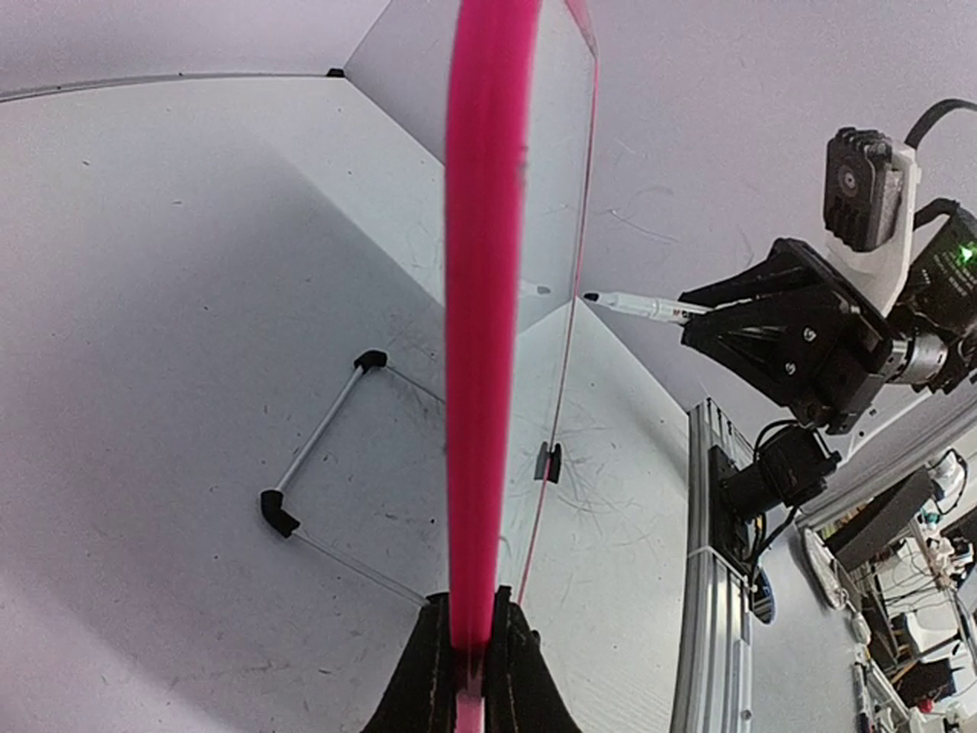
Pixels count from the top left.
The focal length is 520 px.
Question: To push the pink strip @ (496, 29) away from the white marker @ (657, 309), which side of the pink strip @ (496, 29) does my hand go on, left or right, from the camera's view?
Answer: Right

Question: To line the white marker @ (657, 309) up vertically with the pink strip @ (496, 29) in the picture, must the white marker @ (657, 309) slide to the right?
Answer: No

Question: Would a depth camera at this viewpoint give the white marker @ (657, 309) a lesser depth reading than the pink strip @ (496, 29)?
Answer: No

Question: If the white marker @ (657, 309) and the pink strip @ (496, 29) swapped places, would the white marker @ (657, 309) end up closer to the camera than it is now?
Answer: Yes

